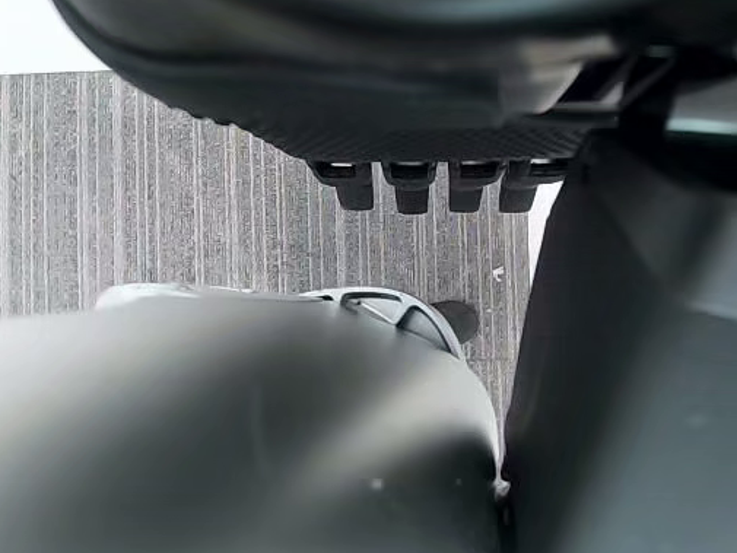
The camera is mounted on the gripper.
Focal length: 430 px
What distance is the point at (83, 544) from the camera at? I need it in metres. It's about 0.058 metres away.
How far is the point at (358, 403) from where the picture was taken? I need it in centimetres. The depth is 9.6 centimetres.
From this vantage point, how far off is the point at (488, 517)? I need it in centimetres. It's roughly 7.2 centimetres from the lens.
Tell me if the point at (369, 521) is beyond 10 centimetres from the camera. no
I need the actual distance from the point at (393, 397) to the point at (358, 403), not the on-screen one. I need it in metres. Roughly 0.010 metres in a straight line.
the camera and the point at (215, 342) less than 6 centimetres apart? no
